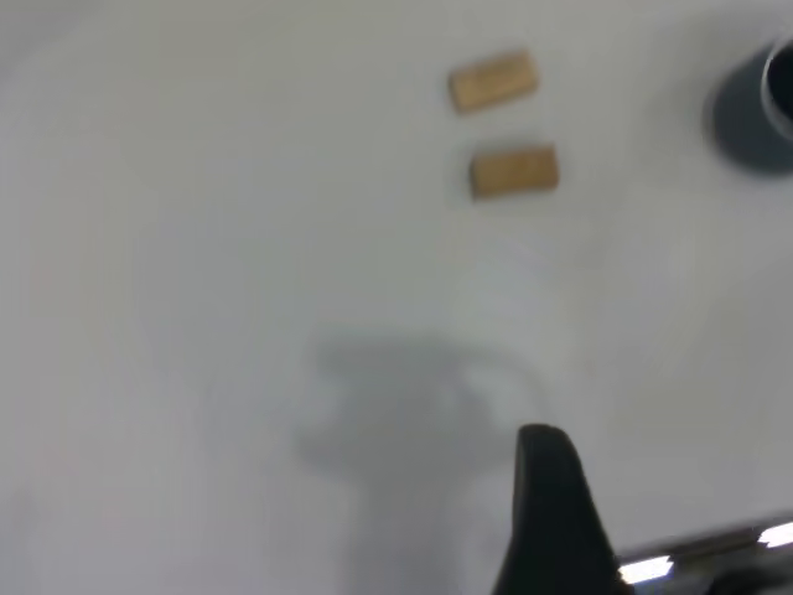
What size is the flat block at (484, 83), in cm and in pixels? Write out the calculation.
True span ≈ 6.9 cm
Edge pixels: (450, 95), (536, 67)
Span in the image = sqrt((536 - 450)^2 + (95 - 67)^2) = 90 px
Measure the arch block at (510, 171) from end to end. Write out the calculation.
True span ≈ 6.4 cm
Edge pixels: (470, 177), (557, 165)
Span in the image = sqrt((557 - 470)^2 + (177 - 165)^2) = 88 px
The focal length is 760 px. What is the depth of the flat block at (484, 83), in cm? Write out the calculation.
Depth = focal length * true span / span in the image = 760 * 6.9 / 90 = 58.3 cm
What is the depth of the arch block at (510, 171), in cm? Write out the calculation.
Depth = focal length * true span / span in the image = 760 * 6.4 / 88 = 55.3 cm
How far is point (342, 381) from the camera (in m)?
0.58
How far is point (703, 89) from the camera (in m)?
0.58
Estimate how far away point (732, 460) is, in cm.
55.6
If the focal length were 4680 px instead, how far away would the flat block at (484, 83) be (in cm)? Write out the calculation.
Depth = focal length * true span / span in the image = 4680 * 6.9 / 90 = 358.8 cm
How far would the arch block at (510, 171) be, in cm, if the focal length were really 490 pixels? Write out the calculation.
Depth = focal length * true span / span in the image = 490 * 6.4 / 88 = 35.6 cm
